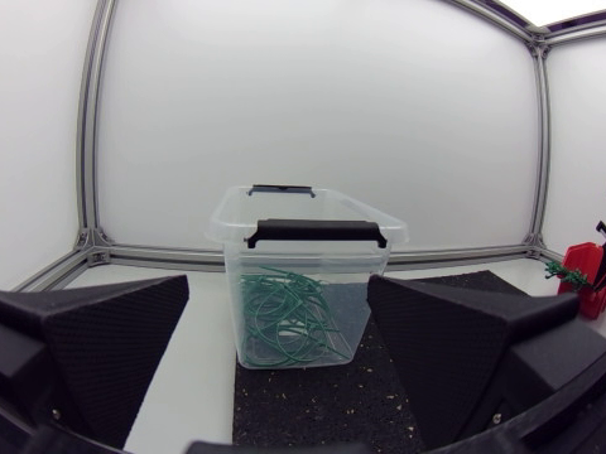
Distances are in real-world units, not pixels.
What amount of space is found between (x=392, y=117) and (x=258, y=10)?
1.315 feet

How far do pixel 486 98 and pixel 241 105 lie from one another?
0.69 meters

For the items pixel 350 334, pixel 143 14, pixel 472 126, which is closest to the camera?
pixel 350 334

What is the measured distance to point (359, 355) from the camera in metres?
0.34

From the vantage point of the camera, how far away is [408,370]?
3.10 inches

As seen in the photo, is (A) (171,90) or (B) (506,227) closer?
(A) (171,90)

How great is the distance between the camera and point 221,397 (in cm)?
25.3

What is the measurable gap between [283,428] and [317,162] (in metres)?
0.52

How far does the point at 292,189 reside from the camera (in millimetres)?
504

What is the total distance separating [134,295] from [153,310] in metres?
0.01

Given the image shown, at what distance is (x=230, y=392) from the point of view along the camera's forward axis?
10.36 inches

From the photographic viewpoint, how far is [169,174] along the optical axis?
0.57 m

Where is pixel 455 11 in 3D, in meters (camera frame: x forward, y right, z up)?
(0.570, 0.467, 0.608)

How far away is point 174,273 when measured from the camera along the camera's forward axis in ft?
1.83

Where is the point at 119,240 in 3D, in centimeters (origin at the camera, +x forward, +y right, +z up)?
(58.0, -43.4, -3.9)

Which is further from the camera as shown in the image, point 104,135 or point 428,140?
point 428,140

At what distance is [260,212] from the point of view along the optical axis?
50.1 cm

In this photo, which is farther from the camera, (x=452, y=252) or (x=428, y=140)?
(x=452, y=252)

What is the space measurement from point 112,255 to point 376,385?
586mm

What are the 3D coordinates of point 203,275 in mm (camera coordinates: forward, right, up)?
(558, -201, -102)

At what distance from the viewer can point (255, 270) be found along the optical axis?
0.24 meters

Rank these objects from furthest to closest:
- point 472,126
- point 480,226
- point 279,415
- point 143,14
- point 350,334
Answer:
point 480,226 > point 472,126 > point 143,14 > point 350,334 > point 279,415

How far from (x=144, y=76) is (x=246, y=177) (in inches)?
13.22
